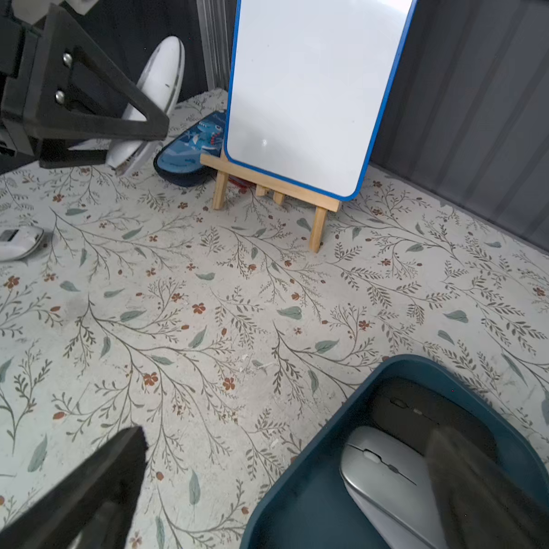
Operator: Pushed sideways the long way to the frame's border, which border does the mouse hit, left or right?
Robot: left
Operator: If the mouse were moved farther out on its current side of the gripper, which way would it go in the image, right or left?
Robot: right
